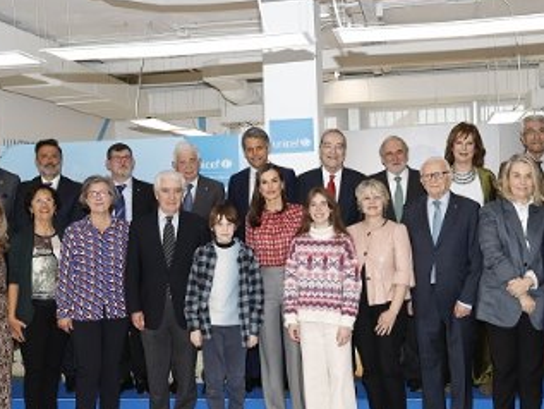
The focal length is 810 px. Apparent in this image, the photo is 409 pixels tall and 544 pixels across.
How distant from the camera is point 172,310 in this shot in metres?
4.93

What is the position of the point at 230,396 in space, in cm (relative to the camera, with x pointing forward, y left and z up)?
(496, 25, -117)

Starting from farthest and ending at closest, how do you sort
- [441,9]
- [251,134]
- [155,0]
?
[441,9], [155,0], [251,134]

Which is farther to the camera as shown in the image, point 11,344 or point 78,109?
point 78,109

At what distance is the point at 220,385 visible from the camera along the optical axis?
491 cm

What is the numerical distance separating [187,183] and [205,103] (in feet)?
27.5

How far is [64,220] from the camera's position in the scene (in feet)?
18.6

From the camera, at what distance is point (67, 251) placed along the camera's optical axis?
4.90 m

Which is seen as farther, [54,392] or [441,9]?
[441,9]

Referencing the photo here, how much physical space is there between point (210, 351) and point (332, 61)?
6.47m

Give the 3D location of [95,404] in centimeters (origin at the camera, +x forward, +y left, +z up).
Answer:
(509, 110, -125)

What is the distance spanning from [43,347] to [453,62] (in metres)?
8.85

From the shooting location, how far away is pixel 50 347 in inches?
201

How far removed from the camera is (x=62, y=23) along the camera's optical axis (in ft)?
29.8

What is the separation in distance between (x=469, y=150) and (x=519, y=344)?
1.23m

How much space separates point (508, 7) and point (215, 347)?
19.4 ft

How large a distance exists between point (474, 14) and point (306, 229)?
563cm

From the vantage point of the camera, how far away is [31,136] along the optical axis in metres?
11.7

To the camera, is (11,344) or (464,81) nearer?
(11,344)

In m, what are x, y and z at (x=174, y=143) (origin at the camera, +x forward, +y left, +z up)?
(6.83, 0.82, 0.51)

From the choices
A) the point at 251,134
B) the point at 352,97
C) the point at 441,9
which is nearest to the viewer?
the point at 251,134

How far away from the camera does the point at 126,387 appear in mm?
5806

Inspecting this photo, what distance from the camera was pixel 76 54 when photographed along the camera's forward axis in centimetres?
476
